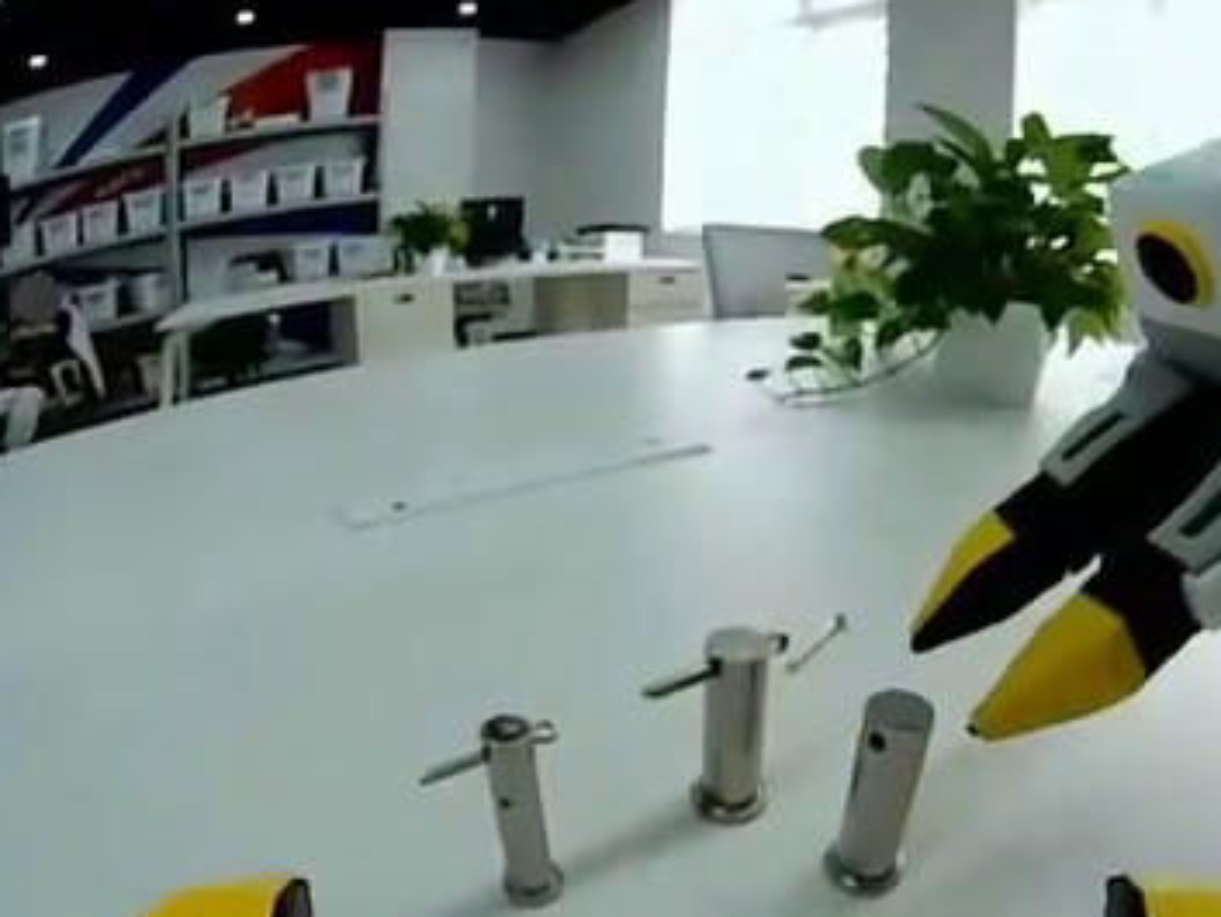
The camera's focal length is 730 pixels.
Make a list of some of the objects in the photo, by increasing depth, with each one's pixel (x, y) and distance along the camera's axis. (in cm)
1. green potted plant: [980, 254]; 69.0 cm
2. gray mesh chair: [748, 268]; 169.0 cm
3. white desk: [382, 320]; 265.2 cm
4. green potted plant: [427, 233]; 298.6 cm
5. black computer monitor: [496, 233]; 348.7 cm
6. white storage bin: [202, 198]; 359.9 cm
7. white storage bin: [330, 91]; 388.1 cm
8. white storage bin: [299, 181]; 399.7 cm
9. white storage bin: [309, 257]; 426.9 cm
10. white storage bin: [368, 254]; 449.8 cm

